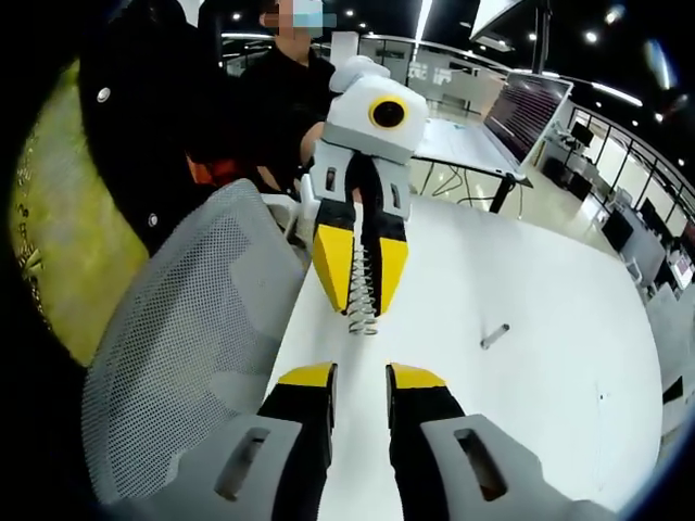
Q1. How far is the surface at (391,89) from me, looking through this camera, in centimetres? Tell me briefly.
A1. Around 12.3 cm.

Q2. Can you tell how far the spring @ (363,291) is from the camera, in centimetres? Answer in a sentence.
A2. That's 12.8 cm.

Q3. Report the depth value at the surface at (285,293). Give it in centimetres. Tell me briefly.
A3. 31.2 cm.

